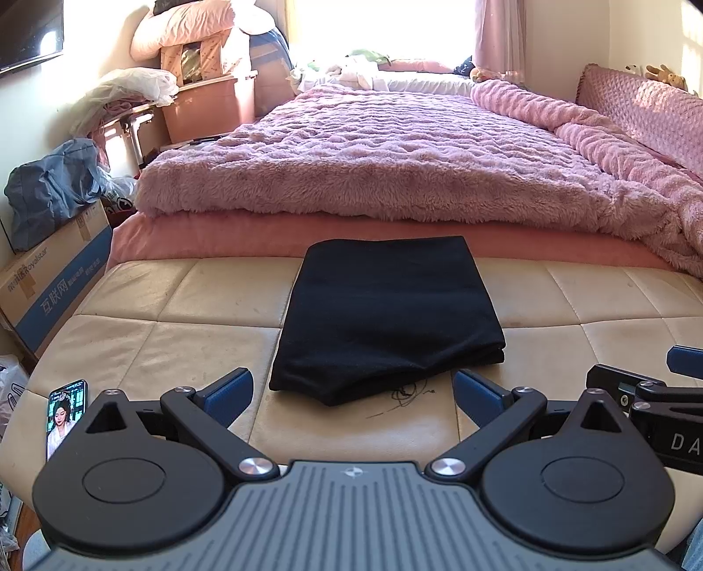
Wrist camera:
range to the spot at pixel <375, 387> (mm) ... 295
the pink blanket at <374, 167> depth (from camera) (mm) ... 495
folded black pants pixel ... <387, 314>
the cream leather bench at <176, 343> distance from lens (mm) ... 362
